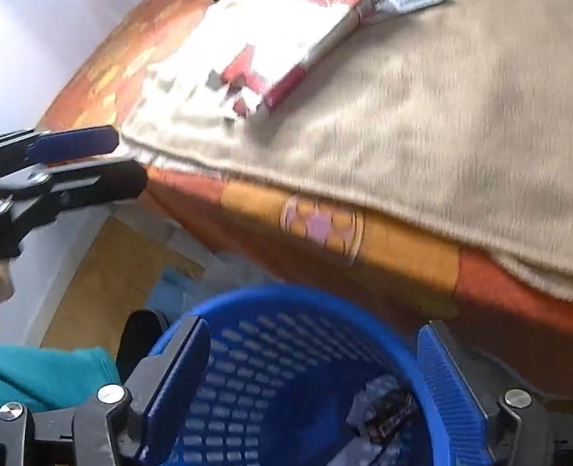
pixel 58,349–pixel 82,198 distance (inches) = 34.6
pixel 545,143–pixel 198,286 distance (inches) = 22.8
pixel 284,424–pixel 128,141 distance (inches) = 15.0
nearer item, pixel 58,349 vs pixel 538,50 = pixel 538,50
